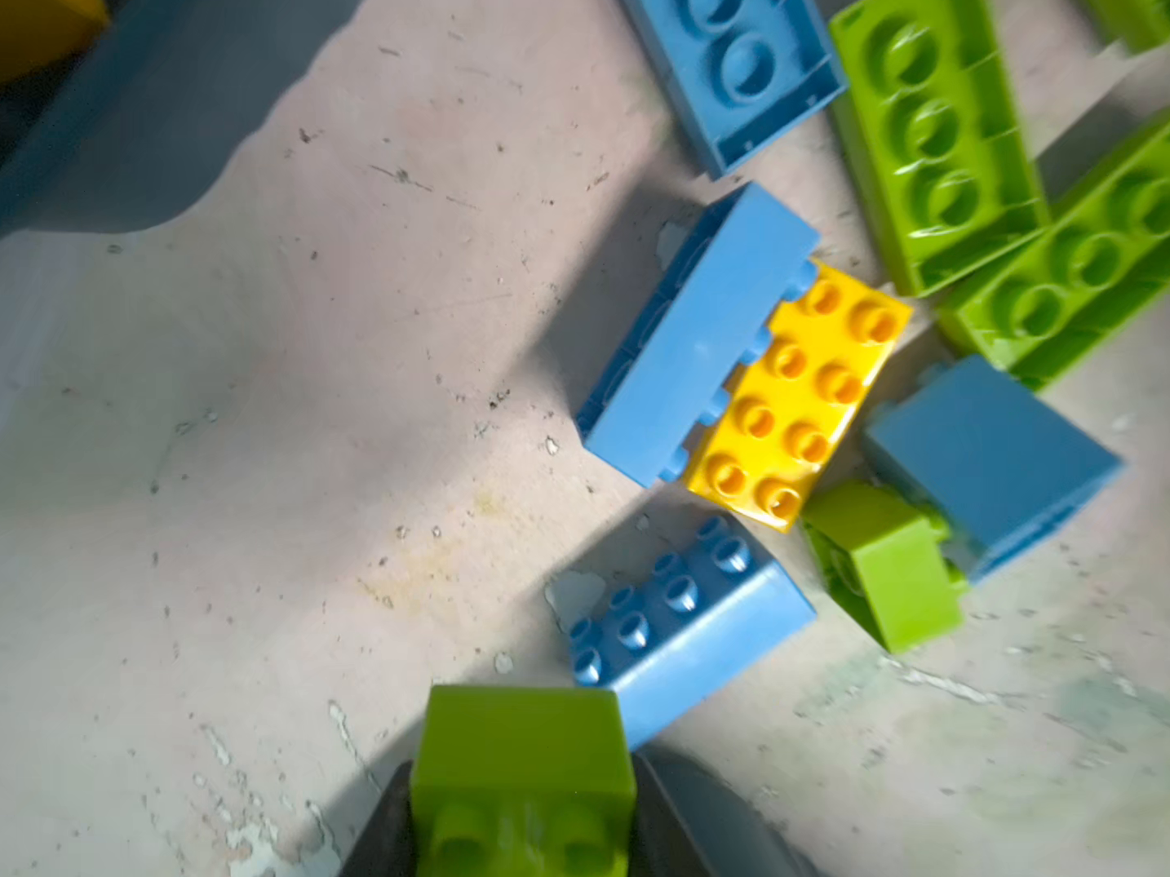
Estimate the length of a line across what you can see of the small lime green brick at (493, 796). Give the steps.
Actual size: about 3.0 cm
Opposite edges: (410, 796), (635, 796)
Apparent size = 635 - 410 = 225 px
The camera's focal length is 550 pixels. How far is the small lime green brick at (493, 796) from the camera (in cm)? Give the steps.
Depth = focal length * actual size / apparent size = 550 * 3.0 / 225 = 7.3 cm
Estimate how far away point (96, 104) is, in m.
0.082
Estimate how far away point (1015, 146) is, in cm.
12.9
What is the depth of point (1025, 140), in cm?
12.8
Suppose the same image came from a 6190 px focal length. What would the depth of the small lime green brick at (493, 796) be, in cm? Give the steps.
Depth = focal length * actual size / apparent size = 6190 * 3.0 / 225 = 82.5 cm
